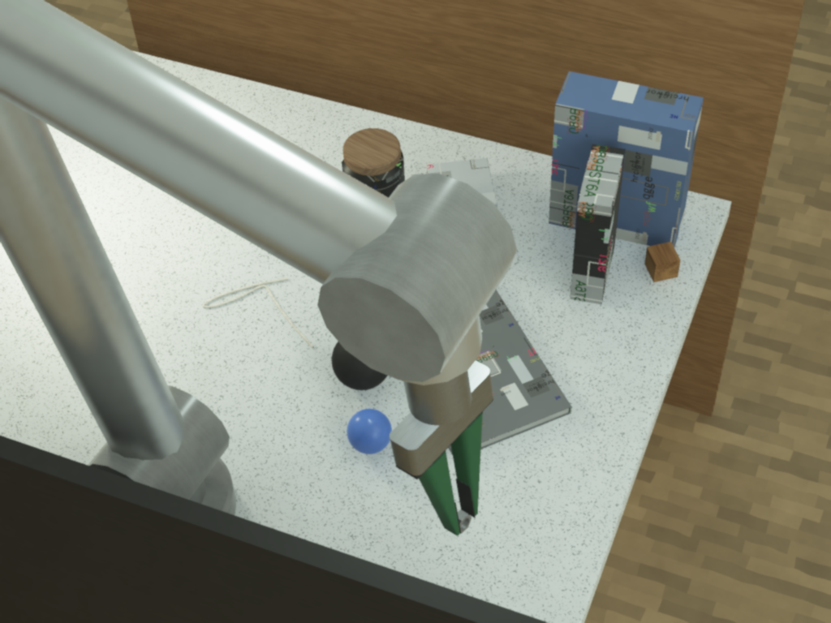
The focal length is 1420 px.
If you measured straight from the box @ (596, 223) to the cube @ (662, 261) with a ruler, what would you get? 0.14 m
Give me the depth of the cube @ (662, 261). 1.63 m
Work out how far pixel (375, 181) is from the camera's viewpoint. 1.61 m
Looking at this photo, what's the depth of the ball @ (368, 431)? 1.48 m
What distance is pixel (554, 218) from the camera at? 1.70 m
